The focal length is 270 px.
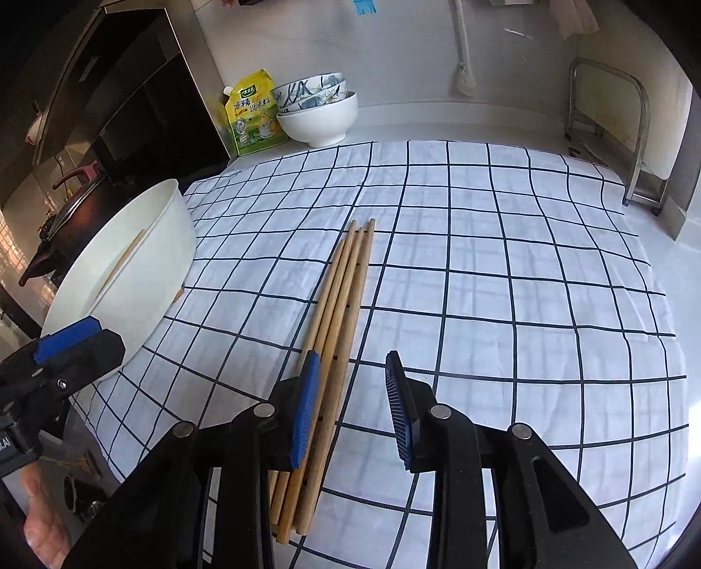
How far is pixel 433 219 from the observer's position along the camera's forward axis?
0.219 meters

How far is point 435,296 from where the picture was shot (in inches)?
6.80

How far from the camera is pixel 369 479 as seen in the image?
0.114m

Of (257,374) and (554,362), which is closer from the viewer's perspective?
(554,362)

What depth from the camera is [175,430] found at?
2.46 inches

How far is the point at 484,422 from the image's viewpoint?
11.8 centimetres

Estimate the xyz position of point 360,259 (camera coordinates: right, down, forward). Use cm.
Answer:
(0.7, -3.0, 20.4)

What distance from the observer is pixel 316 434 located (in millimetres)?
132

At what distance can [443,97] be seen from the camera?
1.137 feet

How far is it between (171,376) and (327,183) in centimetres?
26.0

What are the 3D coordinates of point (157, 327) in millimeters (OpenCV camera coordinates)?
(-195, 28, 219)

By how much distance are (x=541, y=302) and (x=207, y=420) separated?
0.238m

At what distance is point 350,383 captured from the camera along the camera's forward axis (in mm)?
150

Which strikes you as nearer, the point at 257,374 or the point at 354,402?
the point at 354,402

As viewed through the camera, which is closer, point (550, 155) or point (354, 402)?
point (354, 402)

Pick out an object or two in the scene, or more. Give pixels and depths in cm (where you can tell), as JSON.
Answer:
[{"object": "checked cloth", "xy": [504, 245], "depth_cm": 18.5}, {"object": "metal rack", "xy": [614, 131]}]

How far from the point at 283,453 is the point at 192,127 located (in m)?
0.614

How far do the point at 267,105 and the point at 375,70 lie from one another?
0.217 m
